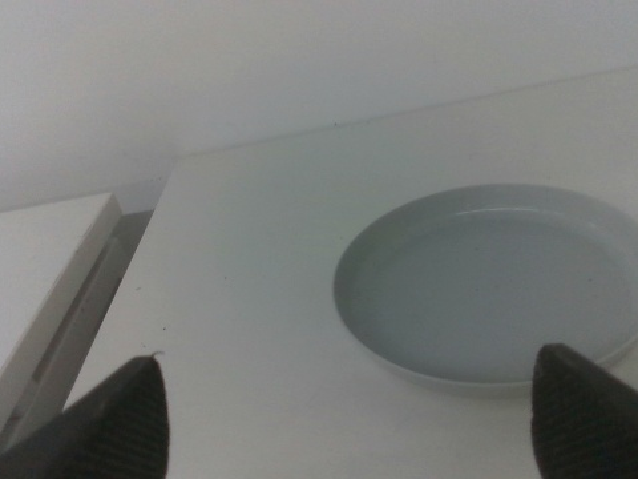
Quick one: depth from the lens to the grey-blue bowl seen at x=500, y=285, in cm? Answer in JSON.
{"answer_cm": 36.4}
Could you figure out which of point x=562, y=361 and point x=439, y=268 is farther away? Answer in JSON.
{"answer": "point x=439, y=268"}
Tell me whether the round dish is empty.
Yes, the round dish is empty.
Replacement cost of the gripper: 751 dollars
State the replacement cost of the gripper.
751 dollars
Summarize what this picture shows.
A shallow, round grey dish sits on a white tabletop against a pale wall, with two blurry dark gripper fingers at the bottom edge.
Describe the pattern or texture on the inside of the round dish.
Plain and smooth, no pattern
